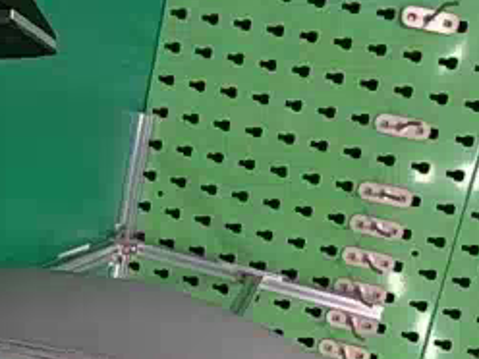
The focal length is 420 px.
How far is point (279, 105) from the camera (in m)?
0.610
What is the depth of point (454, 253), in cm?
60.2
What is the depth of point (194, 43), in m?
0.617
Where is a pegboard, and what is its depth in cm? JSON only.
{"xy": [292, 58], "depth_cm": 60.1}
